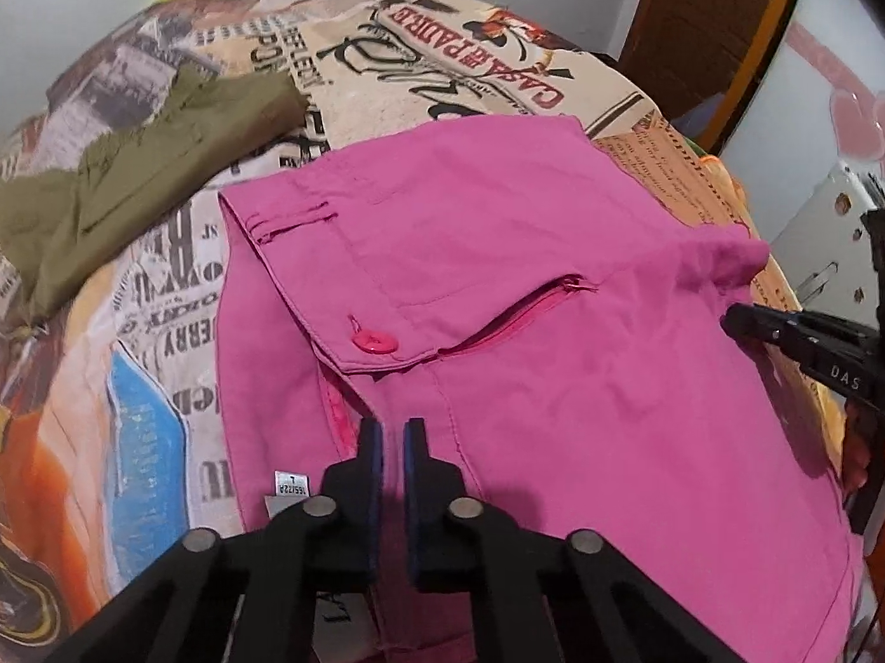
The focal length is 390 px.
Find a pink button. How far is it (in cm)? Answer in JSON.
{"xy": [371, 343], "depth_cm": 14.7}
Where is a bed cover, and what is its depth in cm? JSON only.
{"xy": [456, 51], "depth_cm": 36.2}
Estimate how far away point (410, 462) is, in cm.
9.7
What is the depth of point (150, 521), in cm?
11.5
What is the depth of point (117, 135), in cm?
28.1
